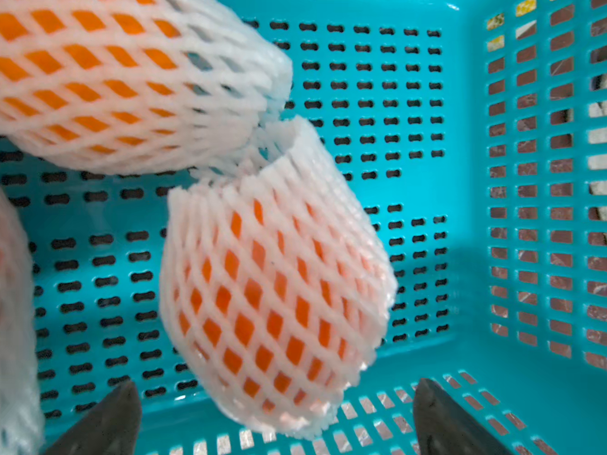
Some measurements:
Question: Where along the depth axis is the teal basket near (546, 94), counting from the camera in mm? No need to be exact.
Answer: Approximately 147 millimeters.

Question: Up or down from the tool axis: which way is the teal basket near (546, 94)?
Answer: Shift up.

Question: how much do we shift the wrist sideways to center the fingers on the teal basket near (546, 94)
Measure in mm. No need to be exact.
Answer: Should be 132 millimeters right.

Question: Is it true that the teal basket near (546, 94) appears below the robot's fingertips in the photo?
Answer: No.

